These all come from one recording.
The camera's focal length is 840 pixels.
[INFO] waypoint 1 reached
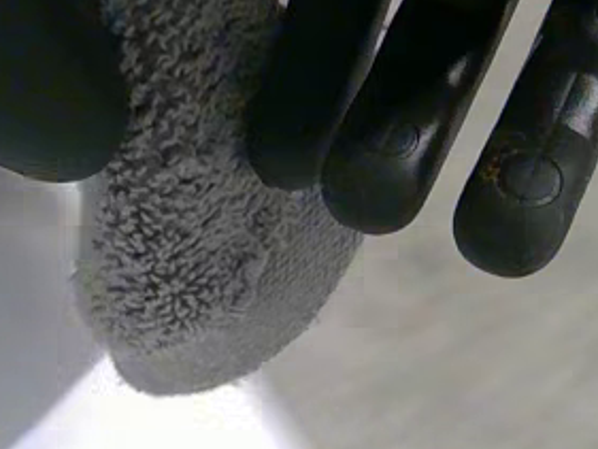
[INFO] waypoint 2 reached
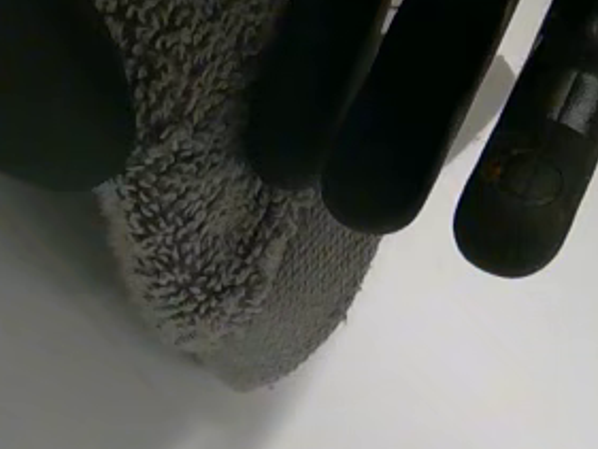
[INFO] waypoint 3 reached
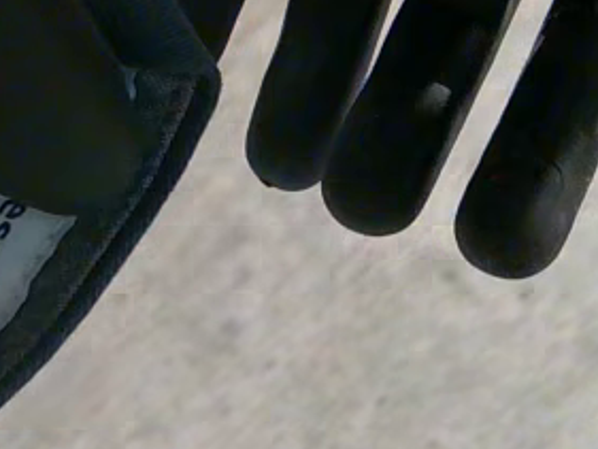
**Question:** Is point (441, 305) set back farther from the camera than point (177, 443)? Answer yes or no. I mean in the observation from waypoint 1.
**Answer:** Yes.

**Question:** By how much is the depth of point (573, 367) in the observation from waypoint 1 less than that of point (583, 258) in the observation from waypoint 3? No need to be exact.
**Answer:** 13 centimeters.

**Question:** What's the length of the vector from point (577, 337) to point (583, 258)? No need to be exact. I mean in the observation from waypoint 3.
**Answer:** Around 7 centimeters.

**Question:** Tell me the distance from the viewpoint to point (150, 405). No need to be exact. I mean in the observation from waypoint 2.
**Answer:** Around 18 centimeters.

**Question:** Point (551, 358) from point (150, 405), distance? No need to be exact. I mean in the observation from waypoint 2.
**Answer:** Around 18 centimeters.

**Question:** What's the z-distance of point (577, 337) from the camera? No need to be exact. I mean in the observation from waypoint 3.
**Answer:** Around 72 centimeters.

